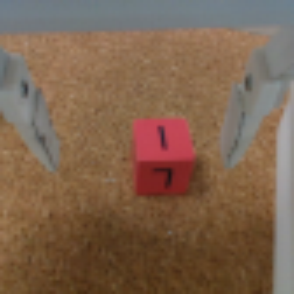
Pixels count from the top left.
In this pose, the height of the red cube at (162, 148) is thirty-seven millimetres.
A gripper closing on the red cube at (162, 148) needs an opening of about thirty-five millimetres.
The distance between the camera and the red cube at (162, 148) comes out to two hundred twenty-one millimetres.
